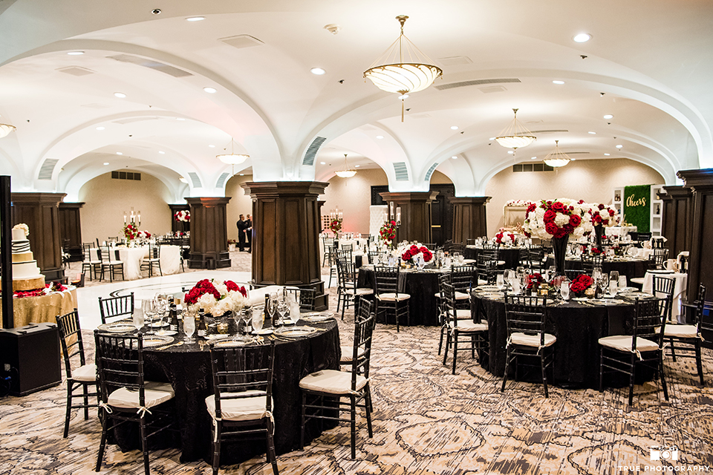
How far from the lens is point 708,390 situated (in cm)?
504

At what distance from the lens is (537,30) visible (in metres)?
5.24

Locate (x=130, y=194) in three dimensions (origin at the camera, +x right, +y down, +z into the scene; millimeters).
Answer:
(-10388, -1962, 23484)

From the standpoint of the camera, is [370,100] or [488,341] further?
[370,100]

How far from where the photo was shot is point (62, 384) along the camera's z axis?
5.43m

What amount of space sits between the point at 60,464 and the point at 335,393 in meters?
2.03

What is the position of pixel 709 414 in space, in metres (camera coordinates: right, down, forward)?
(3.08, 1.55, 4.46)

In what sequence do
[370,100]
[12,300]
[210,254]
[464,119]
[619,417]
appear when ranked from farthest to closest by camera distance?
[210,254]
[464,119]
[370,100]
[12,300]
[619,417]

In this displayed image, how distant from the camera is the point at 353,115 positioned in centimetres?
863

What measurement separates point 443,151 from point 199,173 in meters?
8.15

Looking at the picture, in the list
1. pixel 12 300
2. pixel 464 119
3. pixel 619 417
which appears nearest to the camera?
pixel 619 417

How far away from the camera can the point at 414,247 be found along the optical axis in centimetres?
816

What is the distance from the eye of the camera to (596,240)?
11062 millimetres

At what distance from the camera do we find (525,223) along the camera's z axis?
18.6 ft

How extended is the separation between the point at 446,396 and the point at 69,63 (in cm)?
612

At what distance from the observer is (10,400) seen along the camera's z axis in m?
4.98

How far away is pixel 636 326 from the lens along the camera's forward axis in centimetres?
468

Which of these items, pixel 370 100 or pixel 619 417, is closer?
pixel 619 417

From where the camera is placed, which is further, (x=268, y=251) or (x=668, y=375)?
(x=268, y=251)

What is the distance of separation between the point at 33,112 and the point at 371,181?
15.5 metres

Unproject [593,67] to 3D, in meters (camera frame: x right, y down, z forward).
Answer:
(2.98, -2.14, 6.42)

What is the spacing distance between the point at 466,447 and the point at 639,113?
931 cm

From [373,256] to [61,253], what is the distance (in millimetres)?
8374
